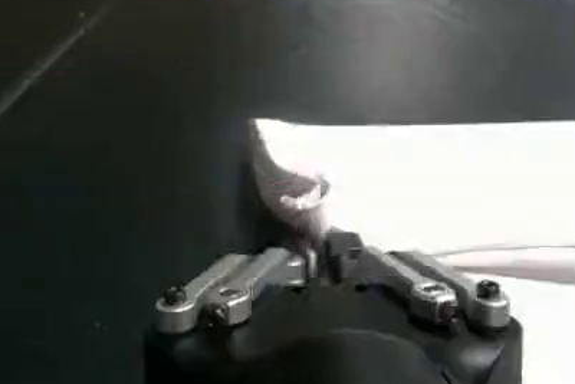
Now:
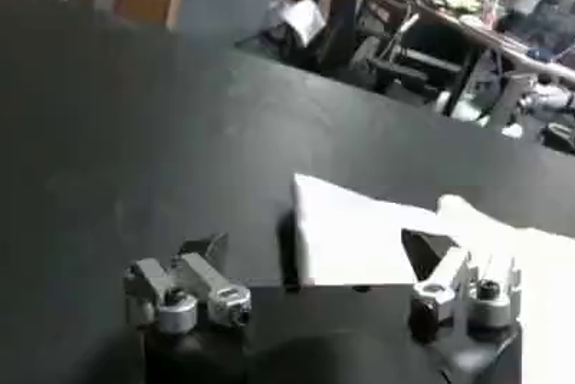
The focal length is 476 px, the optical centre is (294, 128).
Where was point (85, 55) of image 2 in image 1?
[240, 33]
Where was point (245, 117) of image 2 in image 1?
[409, 52]
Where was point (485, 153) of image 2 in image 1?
out of view
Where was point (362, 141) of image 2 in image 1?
[532, 46]
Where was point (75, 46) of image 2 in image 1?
[228, 27]
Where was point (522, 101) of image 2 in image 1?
out of view
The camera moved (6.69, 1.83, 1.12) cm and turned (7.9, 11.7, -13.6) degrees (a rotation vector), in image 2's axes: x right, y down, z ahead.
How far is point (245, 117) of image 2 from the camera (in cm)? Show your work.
Match in image 1: (409, 52)
Lens distortion: small
With the camera's turn undone = (409, 52) rotated by (-7.9, -11.7, 13.6) degrees = (316, 136)
Parallax in x = 316 - 245 = 71 px
Pixels from centre = 316 - 294 = 22 px
Depth = (focal length * move right - pixels from centre * move ahead) / parallax = (476 * 6.69 - 22 * 1.12) / 71 = (3184.44 - 24.64) / 71 = 3159.8 / 71 = 44.5 cm
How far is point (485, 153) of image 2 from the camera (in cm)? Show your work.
Match in image 1: out of view, so can't triangulate
Depth ≈ 56.8 cm
